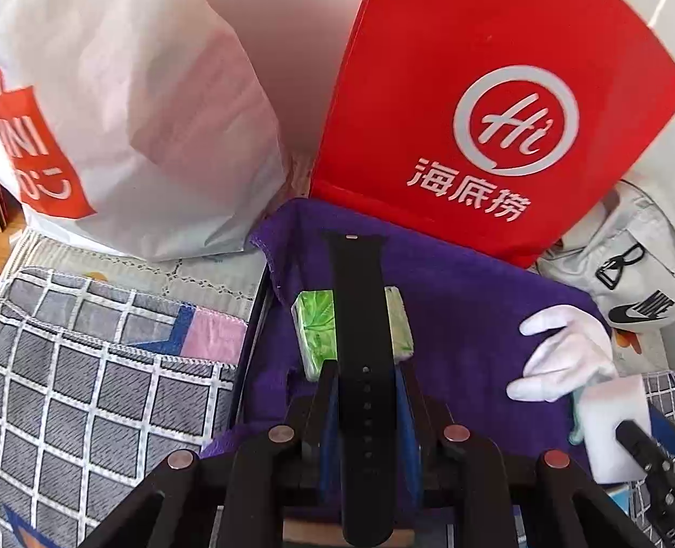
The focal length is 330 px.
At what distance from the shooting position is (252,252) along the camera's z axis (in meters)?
0.257

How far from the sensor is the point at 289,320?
224mm

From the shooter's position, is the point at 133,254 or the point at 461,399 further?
the point at 461,399

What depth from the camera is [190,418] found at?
180 mm

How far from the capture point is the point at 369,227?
25.5 centimetres

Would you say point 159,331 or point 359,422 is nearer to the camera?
point 359,422

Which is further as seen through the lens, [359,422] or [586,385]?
[586,385]

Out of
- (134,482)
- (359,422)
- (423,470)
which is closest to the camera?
(423,470)

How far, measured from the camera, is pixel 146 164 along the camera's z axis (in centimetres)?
12.8

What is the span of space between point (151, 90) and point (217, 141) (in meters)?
0.062

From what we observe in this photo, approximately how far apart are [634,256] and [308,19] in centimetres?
38.9

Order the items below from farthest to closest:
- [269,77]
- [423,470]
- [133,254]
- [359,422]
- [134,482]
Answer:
[269,77] → [133,254] → [134,482] → [359,422] → [423,470]

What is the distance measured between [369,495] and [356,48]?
21.1 cm

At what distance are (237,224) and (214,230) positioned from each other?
18mm

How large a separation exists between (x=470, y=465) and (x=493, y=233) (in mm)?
230

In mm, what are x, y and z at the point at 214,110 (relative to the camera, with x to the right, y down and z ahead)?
(-65, -84, 148)

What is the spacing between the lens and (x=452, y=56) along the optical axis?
14.5cm

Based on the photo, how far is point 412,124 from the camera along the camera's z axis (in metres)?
0.189

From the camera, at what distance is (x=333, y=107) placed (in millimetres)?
190

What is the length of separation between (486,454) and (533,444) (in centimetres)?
22.1

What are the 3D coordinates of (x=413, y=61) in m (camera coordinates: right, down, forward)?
(0.039, -0.119, 0.153)

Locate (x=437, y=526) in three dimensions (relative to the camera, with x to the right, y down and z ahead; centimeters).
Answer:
(6.6, 17.6, 17.4)

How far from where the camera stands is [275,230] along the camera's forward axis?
22.3cm
